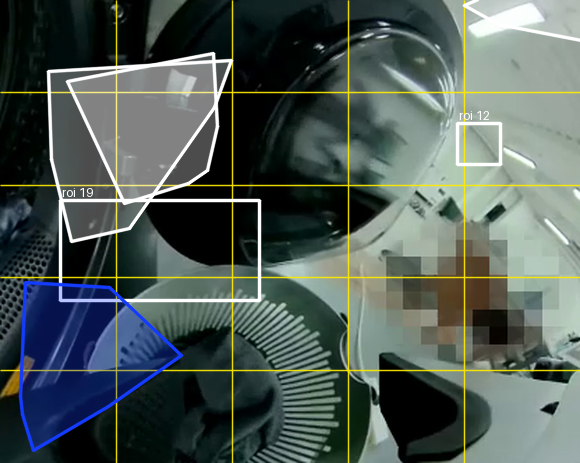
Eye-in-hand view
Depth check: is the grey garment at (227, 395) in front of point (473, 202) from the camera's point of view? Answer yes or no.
yes

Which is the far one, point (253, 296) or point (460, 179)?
Of point (253, 296) and point (460, 179), the one with the larger depth is point (460, 179).

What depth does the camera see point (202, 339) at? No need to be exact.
From the viewpoint of this photo, point (202, 339) is 384 mm away.

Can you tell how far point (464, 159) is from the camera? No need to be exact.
The picture puts point (464, 159) at a depth of 4981 mm.

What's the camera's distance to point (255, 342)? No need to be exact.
Point (255, 342) appears at a camera distance of 449 mm.

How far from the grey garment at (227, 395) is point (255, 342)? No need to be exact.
A straight line from point (255, 342) to the grey garment at (227, 395) would be 179 mm long.

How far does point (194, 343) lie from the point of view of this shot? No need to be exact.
The estimated depth of point (194, 343) from the camera is 380 mm.

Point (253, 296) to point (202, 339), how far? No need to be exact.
The estimated distance from point (202, 339) to point (253, 296) is 168 mm.

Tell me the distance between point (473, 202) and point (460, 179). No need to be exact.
The straight-line distance between point (473, 202) and point (460, 179) is 833 mm.

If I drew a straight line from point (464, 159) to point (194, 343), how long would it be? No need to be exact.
The Euclidean distance from point (464, 159) to point (194, 343) measures 7314 mm.

